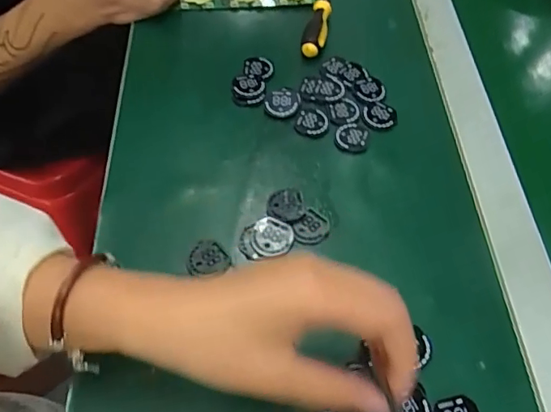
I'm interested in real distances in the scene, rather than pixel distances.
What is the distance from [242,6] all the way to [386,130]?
21.4 centimetres

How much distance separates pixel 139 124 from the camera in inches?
17.00

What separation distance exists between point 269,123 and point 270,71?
0.063 meters

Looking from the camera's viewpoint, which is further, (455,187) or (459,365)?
(455,187)

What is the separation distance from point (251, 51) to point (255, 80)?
4.4 centimetres

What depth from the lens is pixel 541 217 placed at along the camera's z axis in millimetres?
777

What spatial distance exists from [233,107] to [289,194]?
106 mm

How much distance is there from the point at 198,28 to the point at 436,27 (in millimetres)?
246

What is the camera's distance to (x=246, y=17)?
1.684 ft

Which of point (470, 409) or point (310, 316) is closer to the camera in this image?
point (310, 316)

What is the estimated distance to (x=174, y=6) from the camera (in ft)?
1.674

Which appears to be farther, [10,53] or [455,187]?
[10,53]

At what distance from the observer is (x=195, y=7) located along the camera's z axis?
517 mm

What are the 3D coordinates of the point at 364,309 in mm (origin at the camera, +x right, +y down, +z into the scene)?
(39, 45, 214)

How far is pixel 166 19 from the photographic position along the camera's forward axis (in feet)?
1.681

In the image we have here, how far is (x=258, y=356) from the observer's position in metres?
0.217

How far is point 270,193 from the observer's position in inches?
15.45

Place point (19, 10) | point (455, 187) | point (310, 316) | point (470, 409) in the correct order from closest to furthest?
point (310, 316)
point (470, 409)
point (455, 187)
point (19, 10)

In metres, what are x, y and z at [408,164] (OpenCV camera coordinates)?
(0.112, -0.035, 0.410)

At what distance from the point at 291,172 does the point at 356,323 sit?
0.677 feet

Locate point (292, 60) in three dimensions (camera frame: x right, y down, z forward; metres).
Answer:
(0.016, -0.141, 0.473)

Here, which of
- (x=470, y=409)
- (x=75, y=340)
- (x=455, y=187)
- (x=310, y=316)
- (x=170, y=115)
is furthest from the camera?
(x=170, y=115)

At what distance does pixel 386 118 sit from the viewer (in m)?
0.436
